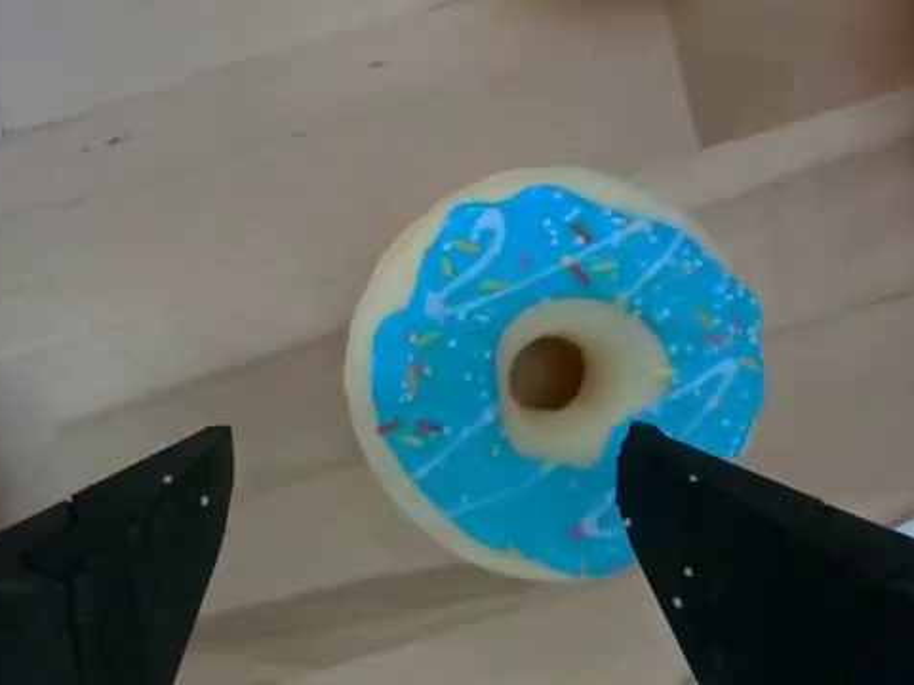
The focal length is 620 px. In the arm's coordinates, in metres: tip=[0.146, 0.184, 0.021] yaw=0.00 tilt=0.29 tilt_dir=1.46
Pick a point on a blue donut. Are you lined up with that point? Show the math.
Blue donut: pixel (558, 373)
Spot straight below the gripper: (428, 454)
Gap right in the image ≈ 0.032 m
Gap up in the image ≈ 0.012 m
Image right, in the arm's axes = (cos(yaw), sin(yaw)) = (cos(0.00), sin(0.00)) = (1.000, 0.000)
Image up, in the arm's axes = (-sin(yaw), cos(yaw)) = (0.000, 1.000)
Move = gap right * image right + gap up * image up = 0.032 * (1.000, 0.000) + 0.012 * (0.000, 1.000) = (0.032, 0.012) m
New position = tip + move = (0.146, 0.184) + (0.032, 0.012) = (0.178, 0.196) m
Length of the move = sqrt(0.032^2 + 0.012^2) = 0.034 m
Lined up (within 0.02 m)? 0.034 >= 0.02, so no
